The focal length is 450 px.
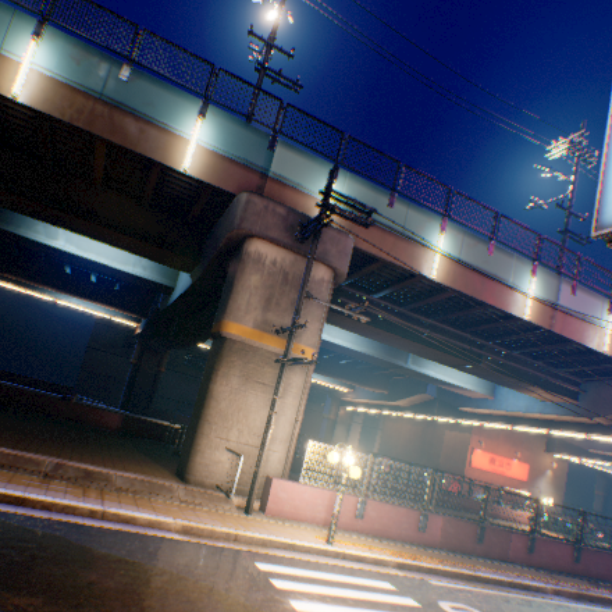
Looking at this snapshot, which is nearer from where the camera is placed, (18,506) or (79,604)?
(79,604)

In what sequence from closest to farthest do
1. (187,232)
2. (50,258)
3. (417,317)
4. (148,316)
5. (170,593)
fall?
1. (170,593)
2. (187,232)
3. (417,317)
4. (50,258)
5. (148,316)

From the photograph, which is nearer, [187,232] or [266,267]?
[266,267]

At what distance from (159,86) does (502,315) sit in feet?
54.0

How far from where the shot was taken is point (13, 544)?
5679 mm

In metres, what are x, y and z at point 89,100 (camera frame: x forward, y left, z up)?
(13.20, 6.49, 6.07)

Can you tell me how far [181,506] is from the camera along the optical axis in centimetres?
985

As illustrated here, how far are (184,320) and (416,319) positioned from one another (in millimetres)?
12928

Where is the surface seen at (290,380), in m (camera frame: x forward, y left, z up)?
(14.05, 0.57, -2.39)

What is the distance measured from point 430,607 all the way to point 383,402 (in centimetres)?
3396

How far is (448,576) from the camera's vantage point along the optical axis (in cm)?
1132

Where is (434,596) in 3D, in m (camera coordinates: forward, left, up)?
(9.31, -2.70, -6.18)

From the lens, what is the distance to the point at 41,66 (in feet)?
41.6

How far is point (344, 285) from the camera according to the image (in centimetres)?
2002

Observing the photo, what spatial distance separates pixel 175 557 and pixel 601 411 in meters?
25.0

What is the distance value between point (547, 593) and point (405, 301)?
12.2 meters

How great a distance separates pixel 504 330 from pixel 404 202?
8770 millimetres

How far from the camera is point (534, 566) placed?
50.3 ft

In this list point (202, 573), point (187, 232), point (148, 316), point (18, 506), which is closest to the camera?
point (202, 573)

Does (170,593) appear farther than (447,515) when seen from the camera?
No

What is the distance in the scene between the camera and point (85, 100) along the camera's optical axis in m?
13.1

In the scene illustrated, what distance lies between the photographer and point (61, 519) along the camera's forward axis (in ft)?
23.8

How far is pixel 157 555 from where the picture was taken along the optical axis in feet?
22.7
